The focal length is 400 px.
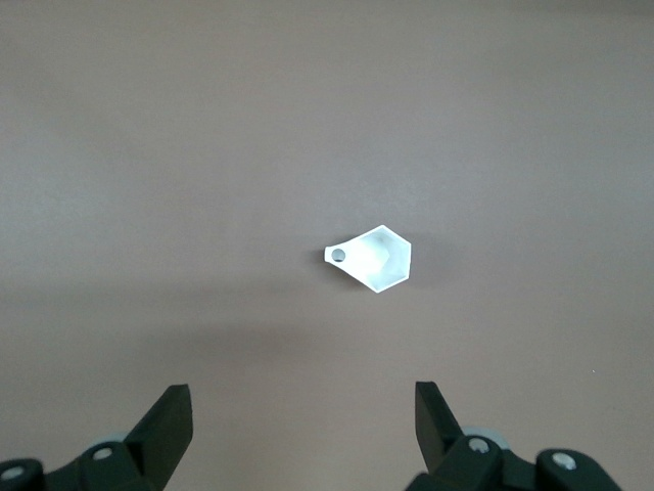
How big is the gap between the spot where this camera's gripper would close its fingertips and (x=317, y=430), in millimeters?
498

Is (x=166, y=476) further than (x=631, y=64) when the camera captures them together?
No

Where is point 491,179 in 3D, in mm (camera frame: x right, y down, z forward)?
(242, -101, 591)

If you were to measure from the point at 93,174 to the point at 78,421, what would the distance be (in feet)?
1.254

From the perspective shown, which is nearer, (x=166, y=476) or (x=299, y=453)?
(x=166, y=476)

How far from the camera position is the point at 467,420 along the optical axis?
60.2 cm

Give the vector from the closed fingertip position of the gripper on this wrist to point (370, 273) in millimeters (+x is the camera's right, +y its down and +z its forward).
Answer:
(68, -23, 389)

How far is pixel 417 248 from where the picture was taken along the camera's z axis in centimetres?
59.5

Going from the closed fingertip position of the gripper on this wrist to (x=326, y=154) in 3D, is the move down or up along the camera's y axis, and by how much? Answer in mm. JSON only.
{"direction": "up", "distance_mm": 197}

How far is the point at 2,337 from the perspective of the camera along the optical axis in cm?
59.8

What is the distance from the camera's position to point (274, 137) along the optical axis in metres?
0.585

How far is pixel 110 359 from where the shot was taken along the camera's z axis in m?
0.603

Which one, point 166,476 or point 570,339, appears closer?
point 166,476

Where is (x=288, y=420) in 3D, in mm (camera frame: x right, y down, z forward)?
(-63, 268, 608)

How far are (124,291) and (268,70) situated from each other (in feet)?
1.295

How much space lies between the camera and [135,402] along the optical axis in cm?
60.7

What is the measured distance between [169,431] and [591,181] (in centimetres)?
66.1

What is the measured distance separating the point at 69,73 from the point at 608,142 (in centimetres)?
80.7

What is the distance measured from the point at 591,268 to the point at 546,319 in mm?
103

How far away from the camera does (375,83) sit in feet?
1.910

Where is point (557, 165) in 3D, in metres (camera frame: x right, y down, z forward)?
(0.342, -0.123, 0.589)

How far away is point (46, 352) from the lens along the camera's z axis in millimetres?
601

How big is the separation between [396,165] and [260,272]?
10.25 inches

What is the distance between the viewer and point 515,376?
1.975 ft

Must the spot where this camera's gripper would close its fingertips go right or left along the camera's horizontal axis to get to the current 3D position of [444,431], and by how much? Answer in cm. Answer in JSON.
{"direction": "right", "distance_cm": 4.5}
